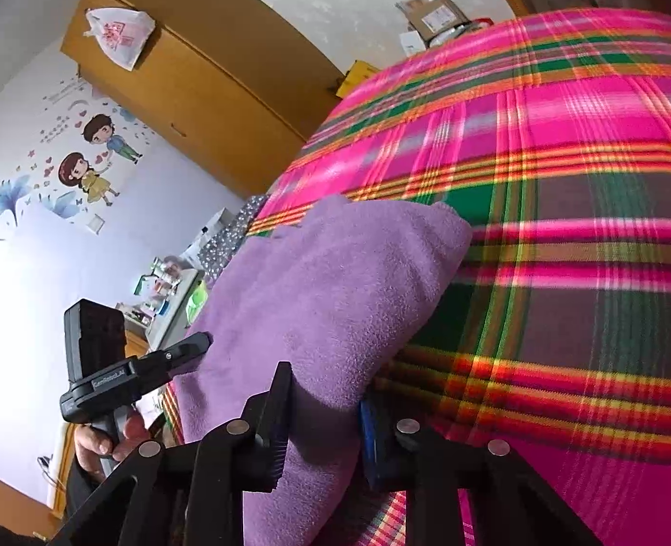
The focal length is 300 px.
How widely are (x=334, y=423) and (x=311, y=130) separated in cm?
131.6

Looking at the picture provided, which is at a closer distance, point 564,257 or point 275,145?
point 564,257

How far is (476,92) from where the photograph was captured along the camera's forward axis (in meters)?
0.24

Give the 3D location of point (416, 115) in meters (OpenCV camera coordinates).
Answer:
(0.092, -0.179, 0.292)

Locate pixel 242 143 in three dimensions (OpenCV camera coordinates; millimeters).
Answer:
(-427, -609, 1234)

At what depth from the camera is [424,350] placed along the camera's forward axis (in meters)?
0.14

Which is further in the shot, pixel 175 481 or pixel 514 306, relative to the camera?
pixel 514 306

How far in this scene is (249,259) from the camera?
249mm

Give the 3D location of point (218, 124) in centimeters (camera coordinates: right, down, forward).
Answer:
(-52.3, -68.5, 114.3)

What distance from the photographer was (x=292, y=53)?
1.14 m

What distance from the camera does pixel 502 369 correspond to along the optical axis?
0.350 feet

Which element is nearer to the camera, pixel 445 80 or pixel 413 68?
pixel 445 80

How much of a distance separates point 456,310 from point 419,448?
0.09 metres

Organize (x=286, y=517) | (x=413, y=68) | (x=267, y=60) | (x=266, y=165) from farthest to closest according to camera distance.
(x=266, y=165) → (x=267, y=60) → (x=413, y=68) → (x=286, y=517)

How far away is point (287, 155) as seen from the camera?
126.7 cm

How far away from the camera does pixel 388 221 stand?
14.8 cm

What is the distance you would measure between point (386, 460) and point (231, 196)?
77.30 inches

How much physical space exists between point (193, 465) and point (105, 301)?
1724 mm

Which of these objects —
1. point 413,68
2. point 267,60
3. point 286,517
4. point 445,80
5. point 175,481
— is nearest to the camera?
point 175,481

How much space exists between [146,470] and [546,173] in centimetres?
22.6

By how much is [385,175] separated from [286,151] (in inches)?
44.11

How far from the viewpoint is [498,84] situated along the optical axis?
0.22 metres

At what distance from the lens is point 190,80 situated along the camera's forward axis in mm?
939
